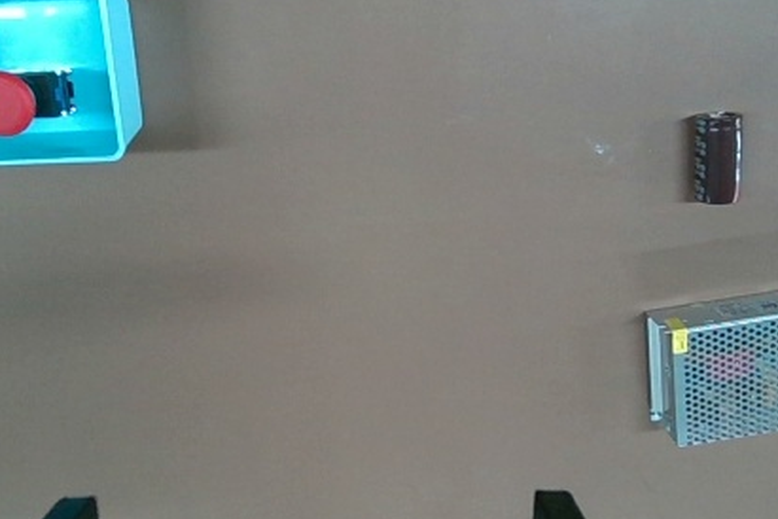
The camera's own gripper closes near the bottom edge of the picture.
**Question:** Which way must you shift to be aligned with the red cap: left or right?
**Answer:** Left, I think.

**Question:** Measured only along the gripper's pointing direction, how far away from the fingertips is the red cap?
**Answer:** 27 cm ahead.

